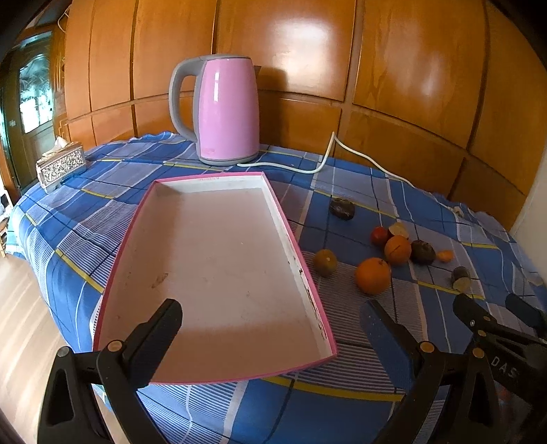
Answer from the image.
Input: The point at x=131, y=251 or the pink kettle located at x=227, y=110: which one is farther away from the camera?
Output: the pink kettle located at x=227, y=110
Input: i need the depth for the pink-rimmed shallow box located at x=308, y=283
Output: around 7.2 inches
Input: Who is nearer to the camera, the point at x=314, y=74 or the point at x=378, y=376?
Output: the point at x=378, y=376
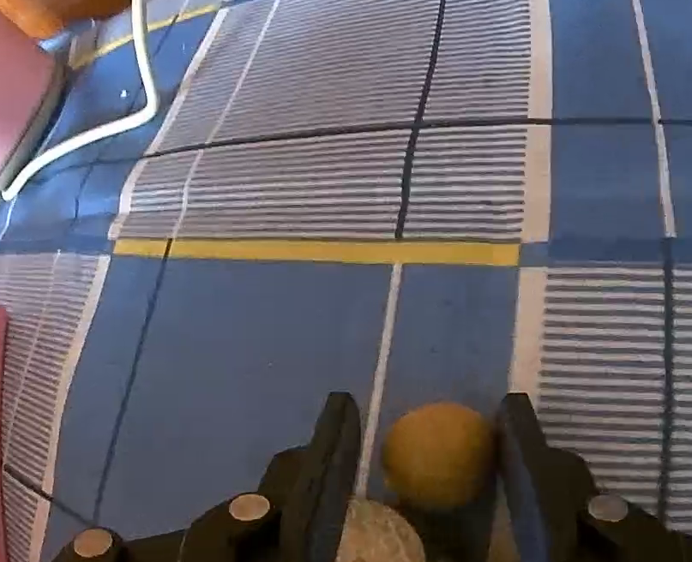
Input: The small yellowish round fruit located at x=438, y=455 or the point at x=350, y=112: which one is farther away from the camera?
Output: the point at x=350, y=112
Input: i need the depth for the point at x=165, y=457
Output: around 6.4 inches
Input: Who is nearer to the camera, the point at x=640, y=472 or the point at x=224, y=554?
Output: the point at x=224, y=554
